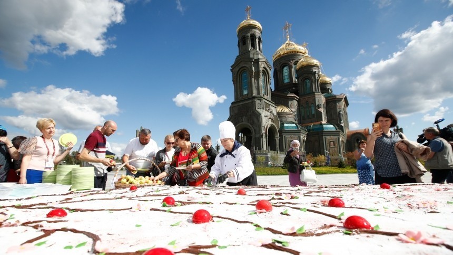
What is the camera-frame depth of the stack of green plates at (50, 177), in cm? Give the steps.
Edge pixels: (42, 176), (56, 176)
Real size across the view ≈ 23.2 cm
Size in pixels = 56 − 42 = 14 px
Focal length ≈ 220 px
Depth = focal length × real size ÷ size in pixels = 220 × 23.2 ÷ 14 = 364.6 cm
